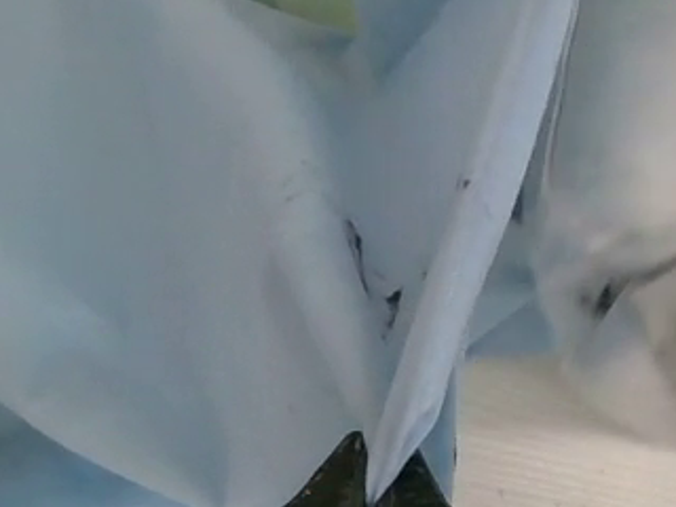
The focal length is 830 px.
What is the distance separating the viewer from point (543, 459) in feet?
1.192

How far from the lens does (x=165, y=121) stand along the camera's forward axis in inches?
13.83

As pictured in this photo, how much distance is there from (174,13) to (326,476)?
272 millimetres

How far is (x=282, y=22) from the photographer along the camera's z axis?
34.1 cm

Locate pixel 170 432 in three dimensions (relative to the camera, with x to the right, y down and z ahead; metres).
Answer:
(-0.068, 0.073, 0.338)

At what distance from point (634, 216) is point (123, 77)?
0.698ft

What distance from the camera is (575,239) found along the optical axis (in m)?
0.289

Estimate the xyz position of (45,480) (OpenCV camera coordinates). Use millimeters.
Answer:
(-122, 95, 346)

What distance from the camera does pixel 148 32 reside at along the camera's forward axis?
0.353m

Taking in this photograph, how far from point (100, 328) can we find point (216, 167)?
0.273ft

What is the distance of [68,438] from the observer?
13.26 inches

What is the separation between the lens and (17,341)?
0.344 m

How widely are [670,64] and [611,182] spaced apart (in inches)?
1.98

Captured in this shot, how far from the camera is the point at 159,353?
0.346 m

